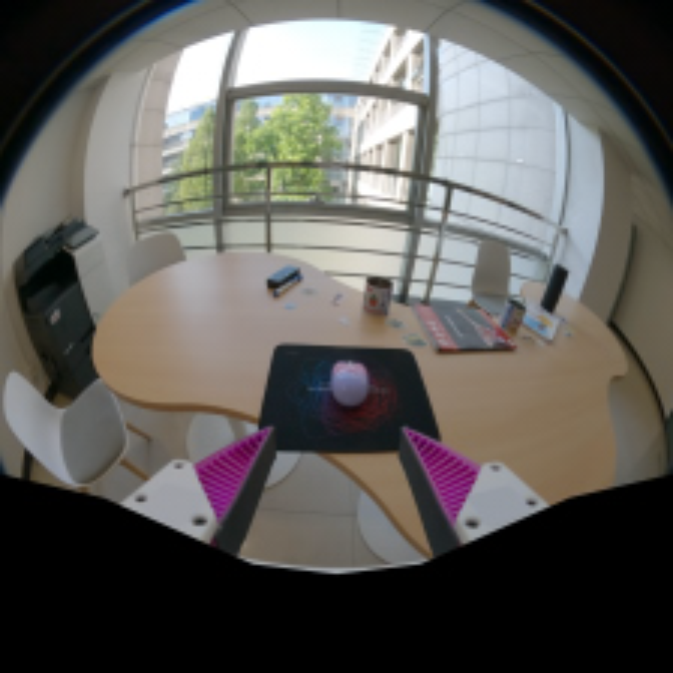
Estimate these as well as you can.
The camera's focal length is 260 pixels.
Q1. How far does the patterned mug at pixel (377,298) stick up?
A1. Approx. 8.0 cm.

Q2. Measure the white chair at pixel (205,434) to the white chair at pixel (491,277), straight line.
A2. Approx. 195.6 cm.

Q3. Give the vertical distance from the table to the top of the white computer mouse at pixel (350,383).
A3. Approx. 5.0 cm.

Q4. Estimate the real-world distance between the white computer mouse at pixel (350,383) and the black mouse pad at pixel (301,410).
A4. Approx. 9.2 cm.

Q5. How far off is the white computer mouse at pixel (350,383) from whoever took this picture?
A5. Approx. 42.4 cm.

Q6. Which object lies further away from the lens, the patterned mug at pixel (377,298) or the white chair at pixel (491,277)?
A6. The white chair.

